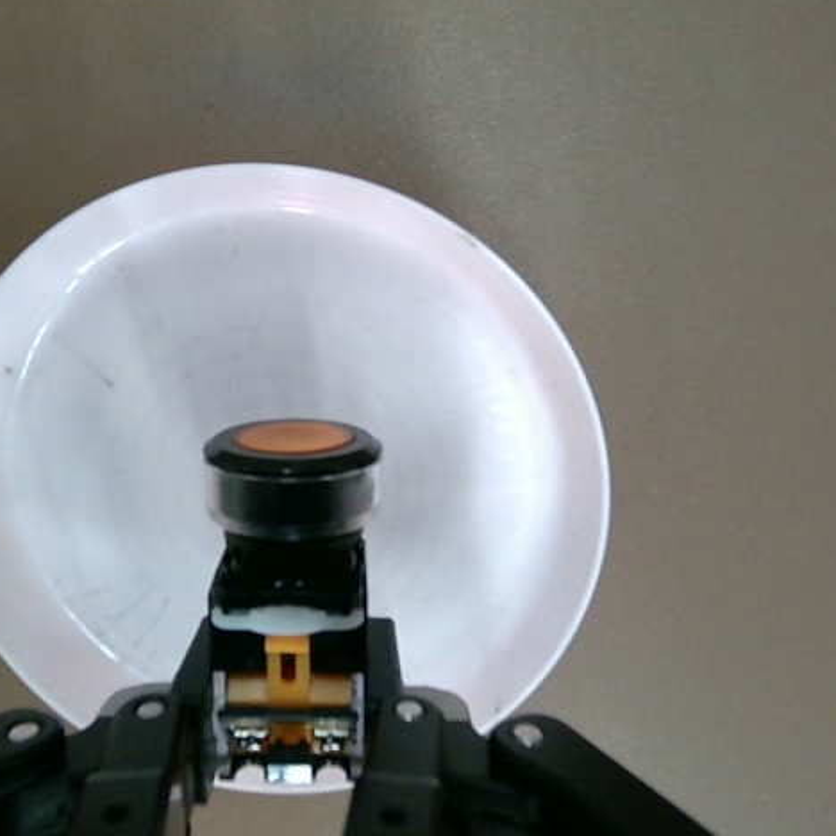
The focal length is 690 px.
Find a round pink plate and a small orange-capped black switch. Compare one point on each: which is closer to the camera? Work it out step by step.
Round pink plate: pixel (95, 427), depth ≈ 20.1 cm
Small orange-capped black switch: pixel (292, 517), depth ≈ 12.3 cm
Comparison: 12.3 < 20.1
Closer to the camera: small orange-capped black switch
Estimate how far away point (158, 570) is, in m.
0.21
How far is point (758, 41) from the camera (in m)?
0.17
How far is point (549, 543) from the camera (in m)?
0.20
